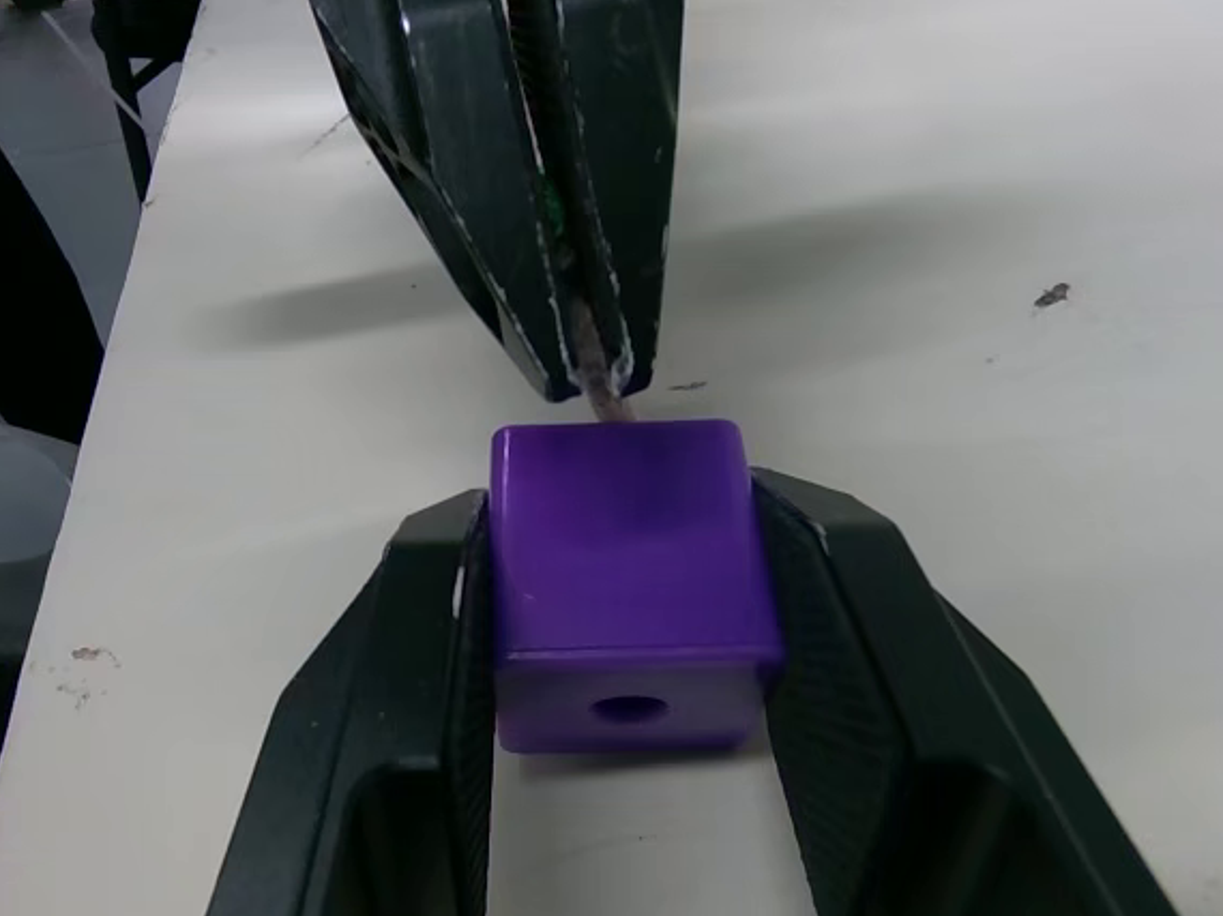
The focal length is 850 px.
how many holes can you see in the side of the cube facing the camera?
just one
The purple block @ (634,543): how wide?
The true width of the purple block @ (634,543) is 0.026 metres.
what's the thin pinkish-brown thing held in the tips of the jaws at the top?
looks like a bit of string or cord
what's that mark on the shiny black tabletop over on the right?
the tabletop is white, not black; the mark is a dark scuff or chip
